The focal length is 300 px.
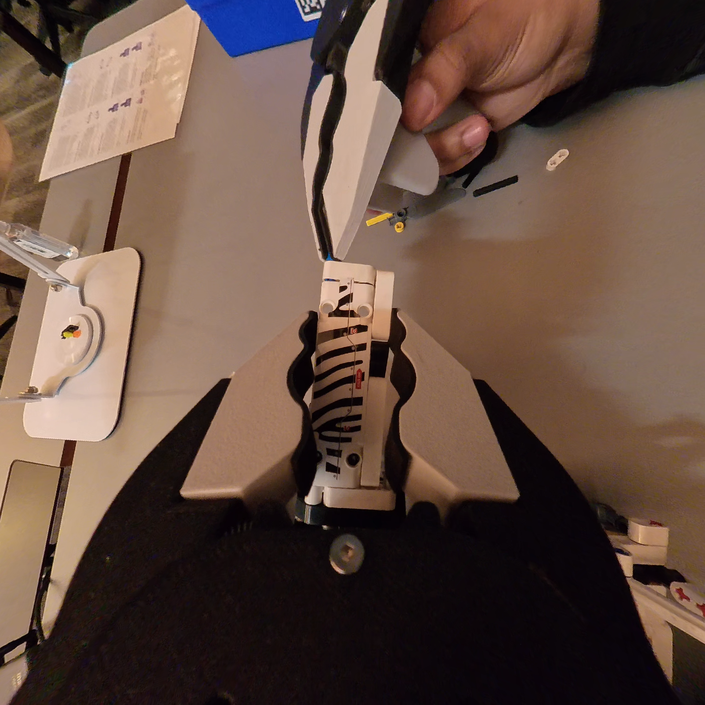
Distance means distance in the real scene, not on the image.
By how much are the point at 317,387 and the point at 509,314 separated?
0.156m

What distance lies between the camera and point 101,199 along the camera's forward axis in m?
0.397

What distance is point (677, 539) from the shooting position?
160 millimetres

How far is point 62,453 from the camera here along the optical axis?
13.20 inches

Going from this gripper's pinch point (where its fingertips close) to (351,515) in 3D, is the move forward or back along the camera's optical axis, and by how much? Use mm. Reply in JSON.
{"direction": "back", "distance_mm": 30}

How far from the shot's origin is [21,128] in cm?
209.9

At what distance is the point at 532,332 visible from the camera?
0.201 meters

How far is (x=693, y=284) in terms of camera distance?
0.177 metres

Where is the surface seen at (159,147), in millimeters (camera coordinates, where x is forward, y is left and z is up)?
(373, 243, 258)

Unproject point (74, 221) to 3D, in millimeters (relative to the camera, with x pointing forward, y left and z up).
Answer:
(408, 383, 180)

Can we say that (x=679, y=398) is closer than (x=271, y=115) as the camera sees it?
Yes

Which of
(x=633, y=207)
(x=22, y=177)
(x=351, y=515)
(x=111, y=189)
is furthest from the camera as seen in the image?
(x=22, y=177)

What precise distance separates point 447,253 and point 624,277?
0.112 meters

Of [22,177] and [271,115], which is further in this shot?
[22,177]

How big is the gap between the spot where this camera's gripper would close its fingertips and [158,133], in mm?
428

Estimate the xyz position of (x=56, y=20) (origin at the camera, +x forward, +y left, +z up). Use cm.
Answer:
(183.7, 183.9, 206.2)

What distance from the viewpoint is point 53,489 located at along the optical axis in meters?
0.329

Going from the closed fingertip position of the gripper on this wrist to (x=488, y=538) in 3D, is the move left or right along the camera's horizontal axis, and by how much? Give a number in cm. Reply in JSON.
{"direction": "right", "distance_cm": 2.6}

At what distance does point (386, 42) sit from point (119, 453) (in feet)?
1.277

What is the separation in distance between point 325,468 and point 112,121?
579mm

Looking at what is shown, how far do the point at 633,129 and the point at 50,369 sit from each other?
607 mm

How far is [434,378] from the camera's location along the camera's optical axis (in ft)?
0.312

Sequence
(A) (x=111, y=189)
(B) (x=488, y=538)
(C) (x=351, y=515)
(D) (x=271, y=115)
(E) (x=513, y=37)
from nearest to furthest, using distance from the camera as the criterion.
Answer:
1. (B) (x=488, y=538)
2. (C) (x=351, y=515)
3. (E) (x=513, y=37)
4. (D) (x=271, y=115)
5. (A) (x=111, y=189)

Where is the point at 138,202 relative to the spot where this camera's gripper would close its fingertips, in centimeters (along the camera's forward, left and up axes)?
(21.6, 26.6, 17.2)

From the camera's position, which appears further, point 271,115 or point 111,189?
point 111,189

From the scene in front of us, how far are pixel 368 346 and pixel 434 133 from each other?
13.2 cm

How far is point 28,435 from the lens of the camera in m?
0.360
